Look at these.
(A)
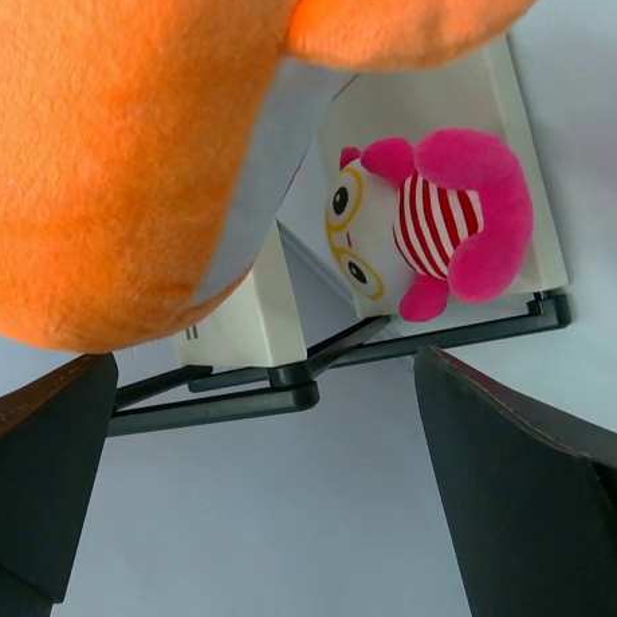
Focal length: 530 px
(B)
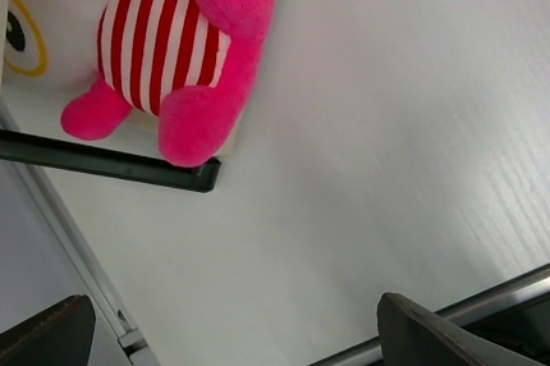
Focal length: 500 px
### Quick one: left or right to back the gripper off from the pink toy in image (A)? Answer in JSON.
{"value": "left"}

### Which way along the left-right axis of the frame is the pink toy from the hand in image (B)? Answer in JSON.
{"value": "left"}

